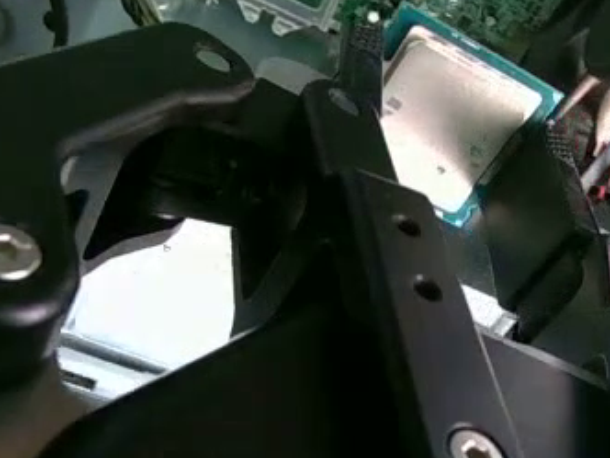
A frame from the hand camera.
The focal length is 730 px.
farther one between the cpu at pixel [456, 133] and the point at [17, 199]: The cpu at pixel [456, 133].
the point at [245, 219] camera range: 11.8 cm.
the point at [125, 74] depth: 10.0 cm.
